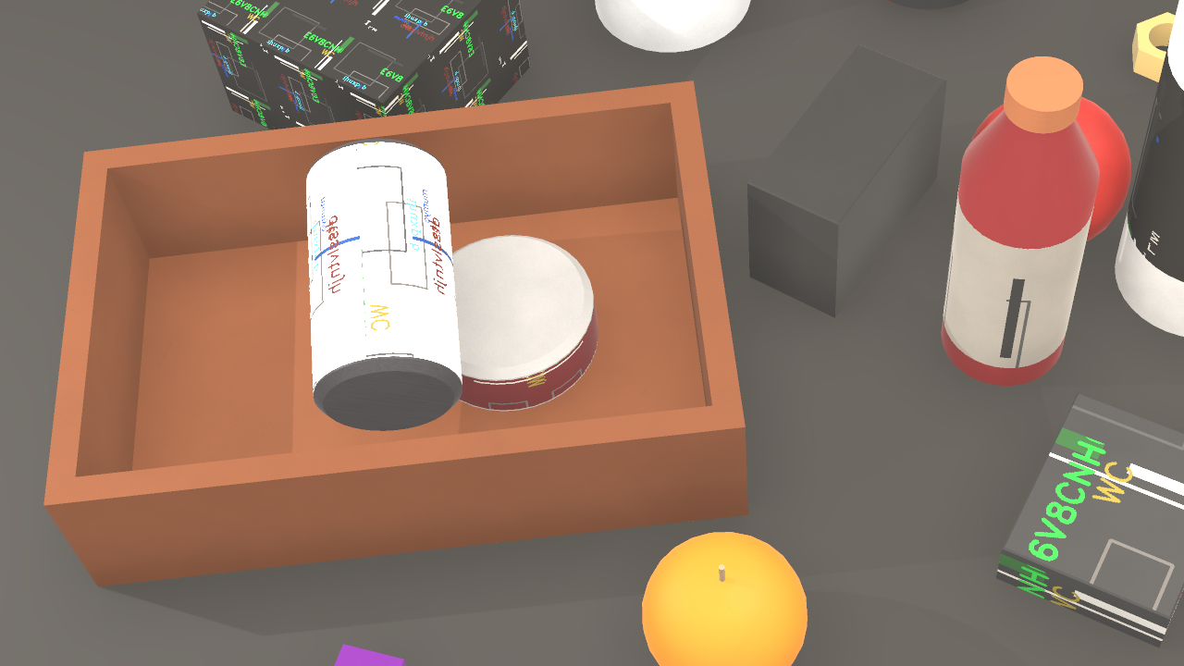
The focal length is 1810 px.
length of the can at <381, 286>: 0.134 meters
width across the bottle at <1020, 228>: 0.056 meters
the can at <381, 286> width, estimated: 0.064 meters
